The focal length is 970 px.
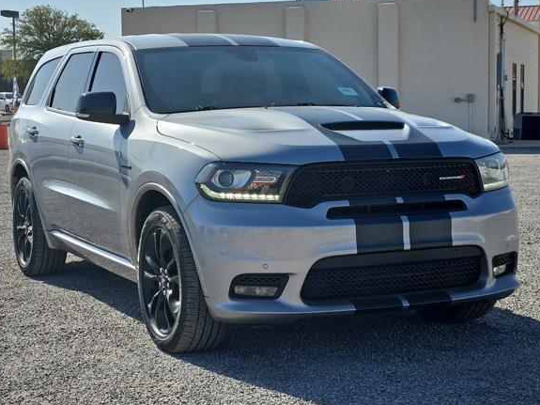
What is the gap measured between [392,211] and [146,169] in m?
1.40

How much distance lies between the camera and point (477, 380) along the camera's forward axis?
4672 mm

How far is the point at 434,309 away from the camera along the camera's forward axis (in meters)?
5.76

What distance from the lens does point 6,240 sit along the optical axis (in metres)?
9.75

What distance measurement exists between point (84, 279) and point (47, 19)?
72582 millimetres

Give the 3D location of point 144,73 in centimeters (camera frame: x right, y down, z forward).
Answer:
(-79, -81, 608)

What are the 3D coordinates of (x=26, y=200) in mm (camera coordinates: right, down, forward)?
(-1926, -15, 7686)

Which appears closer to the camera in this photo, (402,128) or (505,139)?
(402,128)

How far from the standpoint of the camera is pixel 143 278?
217 inches

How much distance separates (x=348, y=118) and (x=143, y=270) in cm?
143

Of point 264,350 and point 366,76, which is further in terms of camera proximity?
point 366,76

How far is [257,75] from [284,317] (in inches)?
80.0

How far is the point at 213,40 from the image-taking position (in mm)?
6572

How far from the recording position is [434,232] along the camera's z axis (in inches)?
193

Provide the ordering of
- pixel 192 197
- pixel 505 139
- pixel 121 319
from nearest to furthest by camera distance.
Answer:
1. pixel 192 197
2. pixel 121 319
3. pixel 505 139

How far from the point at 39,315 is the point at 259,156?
2.30m

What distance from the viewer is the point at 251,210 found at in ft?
15.5

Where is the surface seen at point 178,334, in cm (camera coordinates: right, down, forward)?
(-48, 69, 508)

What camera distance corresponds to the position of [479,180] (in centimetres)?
515

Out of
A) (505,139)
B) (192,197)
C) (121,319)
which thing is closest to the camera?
(192,197)

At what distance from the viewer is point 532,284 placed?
22.9ft

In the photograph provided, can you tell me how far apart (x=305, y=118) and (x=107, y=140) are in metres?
1.42

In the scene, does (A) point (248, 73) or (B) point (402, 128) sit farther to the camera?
(A) point (248, 73)
